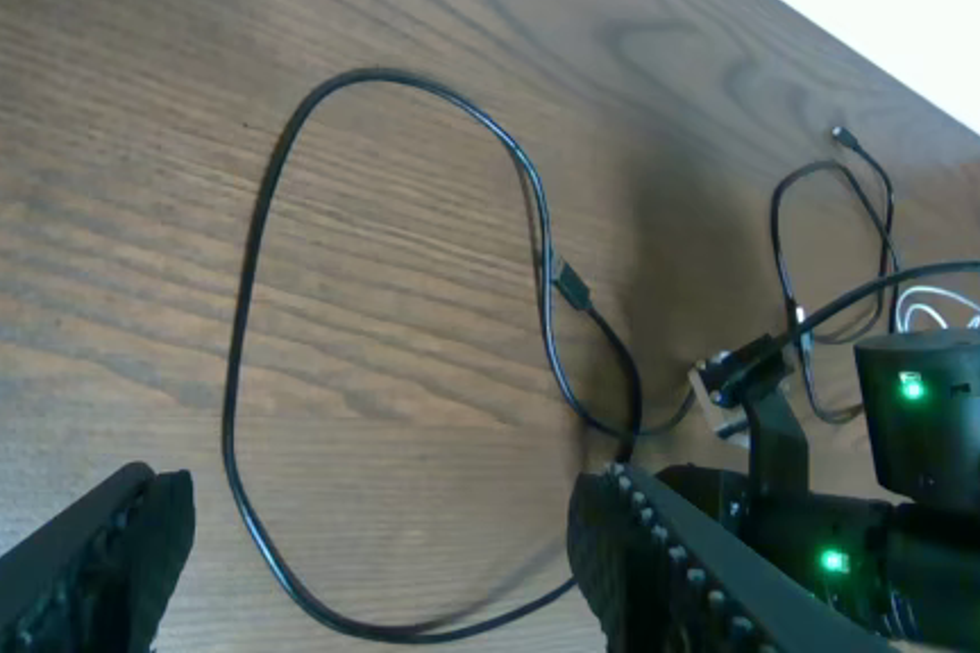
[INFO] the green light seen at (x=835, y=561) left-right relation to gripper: right
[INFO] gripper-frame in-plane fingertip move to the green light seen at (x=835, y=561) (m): right 0.191, down 0.183
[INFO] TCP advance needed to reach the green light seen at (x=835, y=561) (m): 0.148
